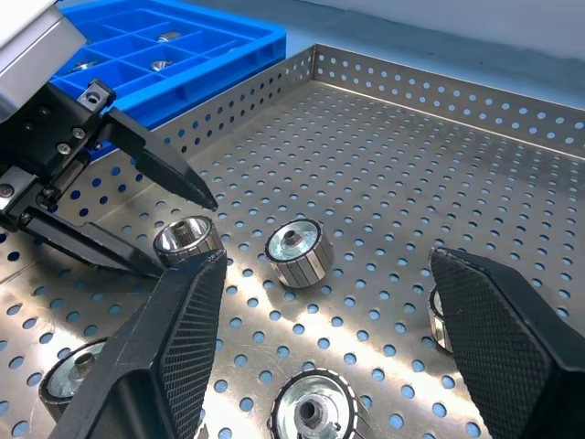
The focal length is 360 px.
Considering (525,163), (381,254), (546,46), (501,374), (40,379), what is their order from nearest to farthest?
(501,374)
(40,379)
(381,254)
(525,163)
(546,46)

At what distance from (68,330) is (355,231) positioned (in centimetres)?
19.2

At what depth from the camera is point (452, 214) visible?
0.285 m

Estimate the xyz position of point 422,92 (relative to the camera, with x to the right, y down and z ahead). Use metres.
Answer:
(0.149, -0.138, 0.393)

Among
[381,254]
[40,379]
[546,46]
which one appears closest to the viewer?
[40,379]

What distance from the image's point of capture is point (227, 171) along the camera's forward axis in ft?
1.025

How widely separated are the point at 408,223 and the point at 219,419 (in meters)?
0.186

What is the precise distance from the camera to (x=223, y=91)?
346 mm

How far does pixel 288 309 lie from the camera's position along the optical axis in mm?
213

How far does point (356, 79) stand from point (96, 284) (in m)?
0.350

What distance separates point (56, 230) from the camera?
0.178m

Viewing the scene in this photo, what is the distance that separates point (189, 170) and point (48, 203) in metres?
0.079

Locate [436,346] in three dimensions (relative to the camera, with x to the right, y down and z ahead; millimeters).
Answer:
(83, 71, 198)

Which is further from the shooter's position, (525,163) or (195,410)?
(525,163)

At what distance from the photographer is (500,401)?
2.74 inches

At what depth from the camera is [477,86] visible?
1.187 ft

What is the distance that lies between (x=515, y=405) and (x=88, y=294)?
0.722ft

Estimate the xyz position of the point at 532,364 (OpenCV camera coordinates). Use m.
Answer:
(0.042, 0.025, 0.061)

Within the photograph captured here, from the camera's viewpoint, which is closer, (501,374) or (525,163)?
(501,374)

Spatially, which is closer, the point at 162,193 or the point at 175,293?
the point at 175,293

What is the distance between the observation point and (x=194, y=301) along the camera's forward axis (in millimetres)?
75

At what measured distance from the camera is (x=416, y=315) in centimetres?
21.2

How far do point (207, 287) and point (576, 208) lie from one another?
0.339 meters
